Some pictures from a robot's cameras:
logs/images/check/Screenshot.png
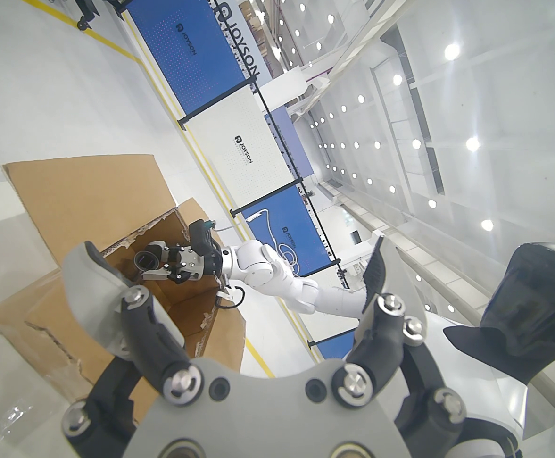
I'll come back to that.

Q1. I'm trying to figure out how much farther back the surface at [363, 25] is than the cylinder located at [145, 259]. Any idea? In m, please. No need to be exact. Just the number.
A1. 3.9

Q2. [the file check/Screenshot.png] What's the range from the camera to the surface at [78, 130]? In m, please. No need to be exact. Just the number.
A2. 1.3

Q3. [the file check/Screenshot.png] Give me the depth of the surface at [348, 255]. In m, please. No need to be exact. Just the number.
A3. 5.8

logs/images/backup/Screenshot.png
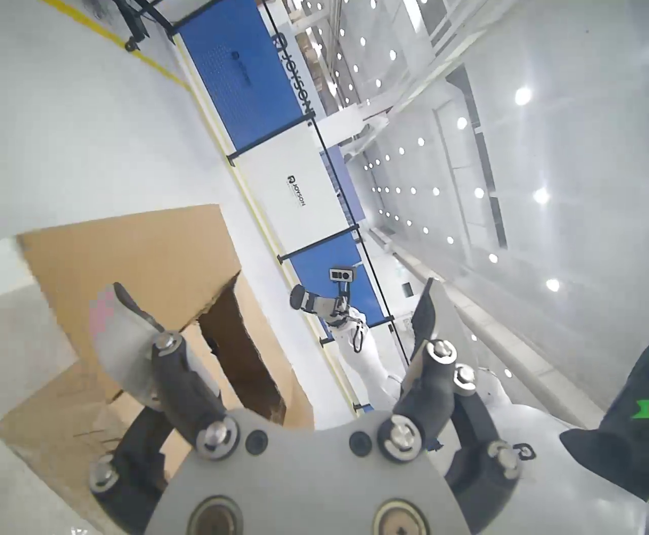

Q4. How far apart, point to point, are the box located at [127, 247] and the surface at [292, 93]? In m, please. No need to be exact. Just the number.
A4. 3.2

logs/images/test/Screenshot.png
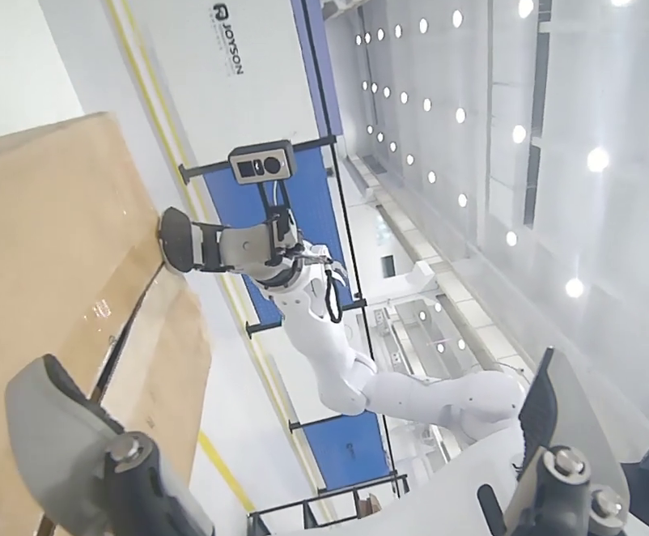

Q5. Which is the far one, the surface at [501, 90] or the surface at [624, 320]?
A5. surface at [501, 90]

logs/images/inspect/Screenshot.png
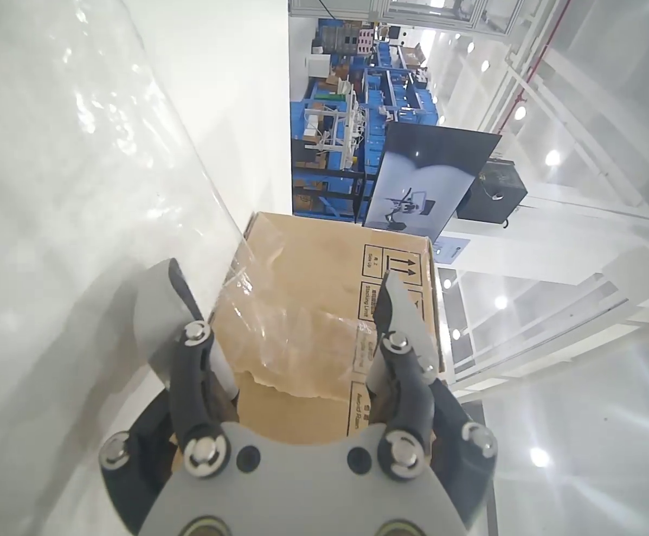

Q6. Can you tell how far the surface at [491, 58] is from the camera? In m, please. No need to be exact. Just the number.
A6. 4.5

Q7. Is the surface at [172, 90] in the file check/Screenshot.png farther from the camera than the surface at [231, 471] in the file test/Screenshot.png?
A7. yes

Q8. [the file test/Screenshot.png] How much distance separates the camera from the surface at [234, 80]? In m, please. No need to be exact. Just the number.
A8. 2.8

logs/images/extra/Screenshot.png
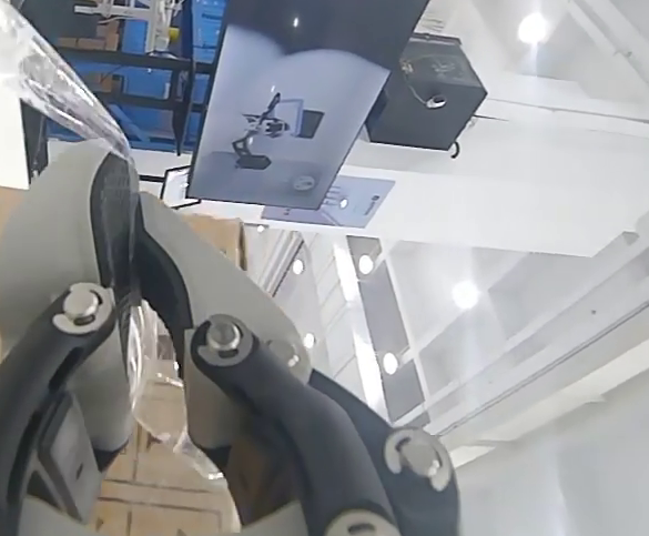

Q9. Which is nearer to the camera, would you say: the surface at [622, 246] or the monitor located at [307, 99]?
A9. monitor located at [307, 99]

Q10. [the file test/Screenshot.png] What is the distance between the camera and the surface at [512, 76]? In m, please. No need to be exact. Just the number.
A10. 5.2

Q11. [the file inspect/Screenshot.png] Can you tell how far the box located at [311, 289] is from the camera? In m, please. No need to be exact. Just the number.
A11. 0.2

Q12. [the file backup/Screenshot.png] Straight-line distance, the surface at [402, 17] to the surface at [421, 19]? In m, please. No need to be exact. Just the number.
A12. 0.5

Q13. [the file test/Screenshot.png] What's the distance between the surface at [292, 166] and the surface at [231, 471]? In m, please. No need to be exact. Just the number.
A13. 2.5

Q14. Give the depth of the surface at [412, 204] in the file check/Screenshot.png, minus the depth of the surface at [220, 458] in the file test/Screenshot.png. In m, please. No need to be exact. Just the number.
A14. 3.6

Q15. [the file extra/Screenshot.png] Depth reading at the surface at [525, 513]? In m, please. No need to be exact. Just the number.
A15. 5.4

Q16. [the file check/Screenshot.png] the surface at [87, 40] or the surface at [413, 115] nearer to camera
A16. surface at [87, 40]

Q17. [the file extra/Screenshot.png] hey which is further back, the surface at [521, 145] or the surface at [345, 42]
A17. surface at [521, 145]

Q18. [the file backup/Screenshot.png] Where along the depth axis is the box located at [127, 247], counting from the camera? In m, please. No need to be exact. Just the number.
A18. 0.2

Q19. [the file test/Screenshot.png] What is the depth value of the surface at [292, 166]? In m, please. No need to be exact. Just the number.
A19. 0.4

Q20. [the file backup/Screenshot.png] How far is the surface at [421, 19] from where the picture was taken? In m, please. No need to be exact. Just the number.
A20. 3.8

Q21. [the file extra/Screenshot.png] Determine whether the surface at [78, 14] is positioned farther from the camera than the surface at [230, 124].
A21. no

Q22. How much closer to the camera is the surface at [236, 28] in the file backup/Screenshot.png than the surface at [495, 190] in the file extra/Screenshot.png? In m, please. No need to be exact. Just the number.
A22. 1.7

